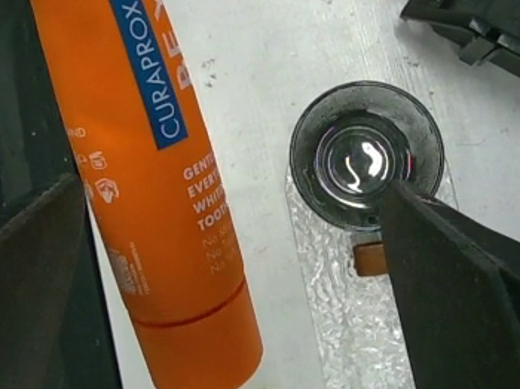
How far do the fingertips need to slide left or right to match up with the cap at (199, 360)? left 0.6 cm
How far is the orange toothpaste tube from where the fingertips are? 4.3 cm
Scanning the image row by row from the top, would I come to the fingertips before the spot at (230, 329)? yes
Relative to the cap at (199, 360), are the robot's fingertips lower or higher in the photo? higher
